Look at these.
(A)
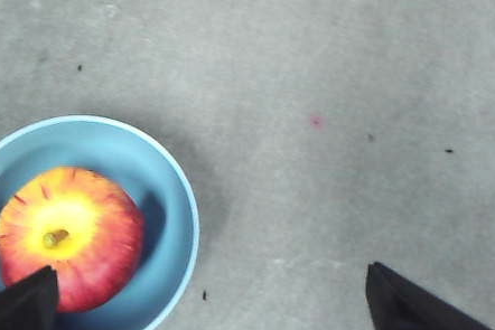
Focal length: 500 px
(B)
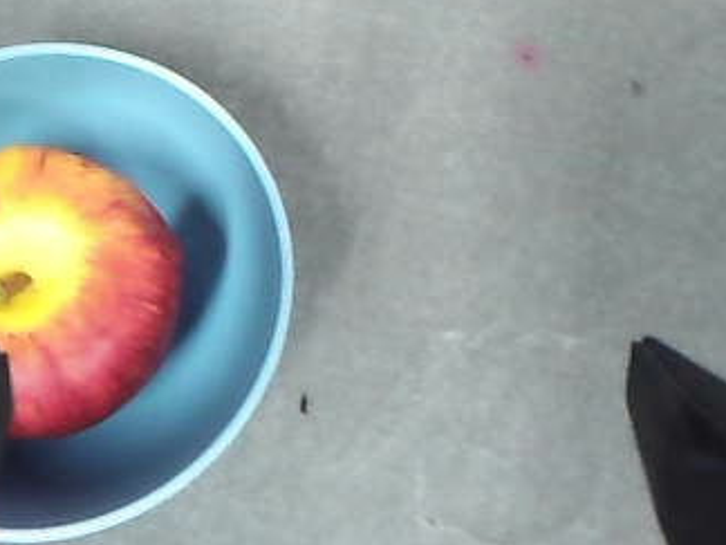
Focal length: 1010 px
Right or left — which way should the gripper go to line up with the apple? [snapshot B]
Left.
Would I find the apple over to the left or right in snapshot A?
Left.
